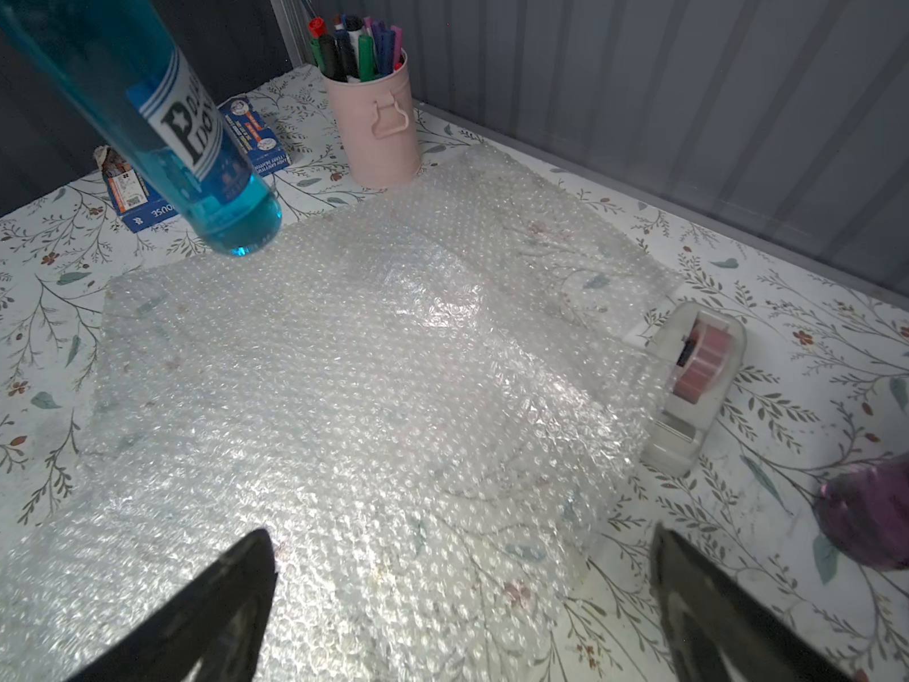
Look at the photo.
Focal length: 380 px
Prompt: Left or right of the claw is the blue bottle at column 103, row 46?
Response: left

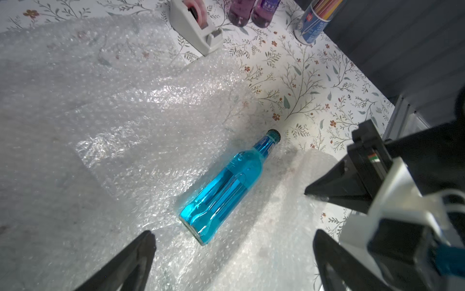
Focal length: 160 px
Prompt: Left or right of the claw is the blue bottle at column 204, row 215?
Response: left

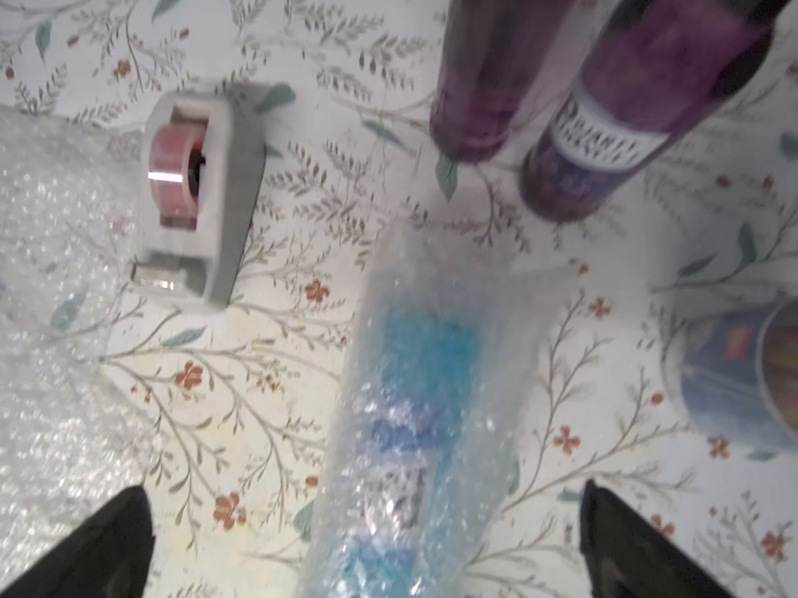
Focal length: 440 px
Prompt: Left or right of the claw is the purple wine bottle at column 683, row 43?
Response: right

